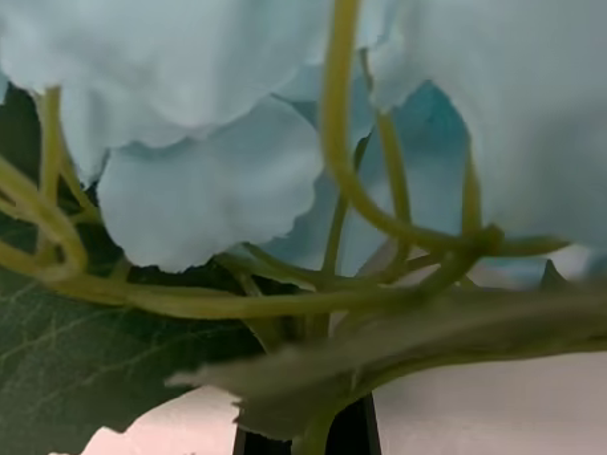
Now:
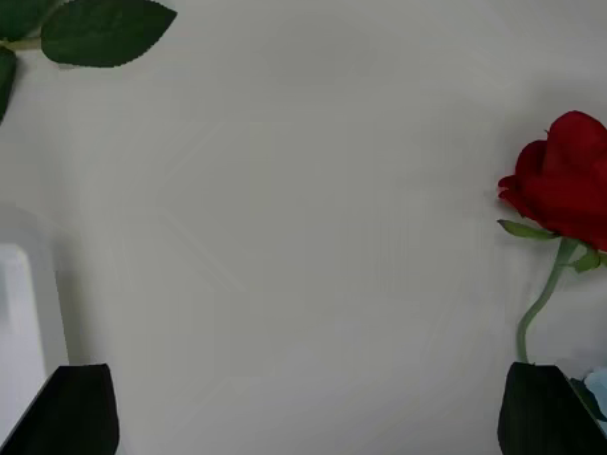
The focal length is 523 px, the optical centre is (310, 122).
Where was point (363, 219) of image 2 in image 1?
out of view
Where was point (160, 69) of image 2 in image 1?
out of view
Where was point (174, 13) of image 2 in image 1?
out of view
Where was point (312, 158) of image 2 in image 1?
out of view
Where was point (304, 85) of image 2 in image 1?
out of view
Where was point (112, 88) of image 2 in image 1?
out of view
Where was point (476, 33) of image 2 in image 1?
out of view
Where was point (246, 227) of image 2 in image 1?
out of view
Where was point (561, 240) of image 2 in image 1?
out of view
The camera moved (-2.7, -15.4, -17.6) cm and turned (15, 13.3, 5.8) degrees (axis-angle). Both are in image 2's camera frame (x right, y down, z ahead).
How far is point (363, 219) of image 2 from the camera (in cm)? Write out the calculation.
In image 1: out of view, so can't triangulate
Depth by eye ≈ 30.5 cm
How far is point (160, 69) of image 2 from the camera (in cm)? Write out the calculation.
In image 1: out of view, so can't triangulate
Depth by eye ≈ 30.5 cm
